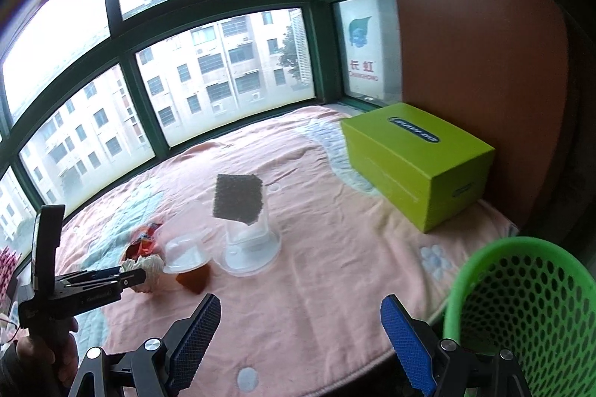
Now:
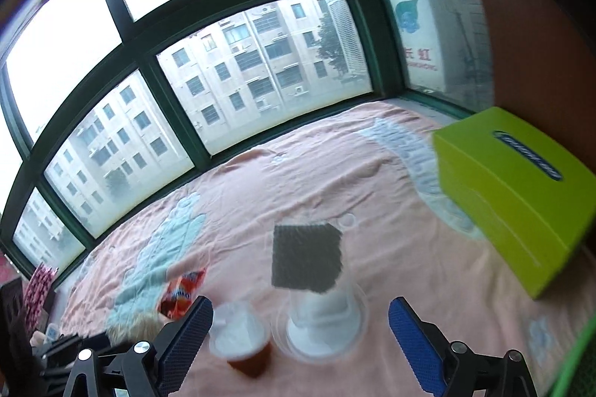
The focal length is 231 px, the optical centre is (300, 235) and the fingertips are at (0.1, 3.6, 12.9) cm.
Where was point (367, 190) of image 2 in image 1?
[292, 167]
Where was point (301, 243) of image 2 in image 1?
[235, 187]
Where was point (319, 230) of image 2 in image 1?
[247, 179]
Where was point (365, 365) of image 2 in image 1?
[279, 273]
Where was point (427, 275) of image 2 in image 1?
[329, 216]
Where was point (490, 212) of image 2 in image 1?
[380, 172]
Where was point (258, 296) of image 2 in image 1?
[203, 238]
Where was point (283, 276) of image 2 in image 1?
[222, 209]
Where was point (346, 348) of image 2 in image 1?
[265, 264]
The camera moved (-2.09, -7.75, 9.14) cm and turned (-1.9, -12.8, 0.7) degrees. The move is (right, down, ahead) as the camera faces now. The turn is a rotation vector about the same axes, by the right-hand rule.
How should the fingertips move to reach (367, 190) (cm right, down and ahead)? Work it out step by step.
In image 1: (292, 167)
Lens distortion: small
With the camera's turn undone = (292, 167) rotated by (1.9, 12.8, -0.7) degrees = (343, 157)
Parallax in y = 157 - 190 = -33 px
Pixels from centre = 157 - 235 = -78 px
Depth = (focal length * move down - pixels from centre * move ahead) / parallax = (231 * (-7.75) - (-78) * 9.14) / (-33) = (-1790.25 - (-712.92)) / (-33) = -1077.33 / (-33) = 32.6 cm
Right of the camera: about 9.9 cm
Down from the camera: about -6.6 cm
Offset = (right, down, depth) - fingertips = (9.9, -6.6, 32.6) - (0.1, 3.6, 12.9) = (9.8, -10.2, 19.7) cm
Between the fingers? no
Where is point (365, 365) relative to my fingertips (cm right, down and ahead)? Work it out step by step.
In image 1: (279, 273)
Lens distortion: too large to triangulate
Depth by eye: about 17.2 cm
Right of the camera: about 5.7 cm
Down from the camera: about 11.3 cm
Offset = (right, down, depth) - fingertips = (5.7, 11.3, 17.2) - (0.1, 3.6, 12.9) = (5.6, 7.7, 4.3) cm
Between the fingers? no
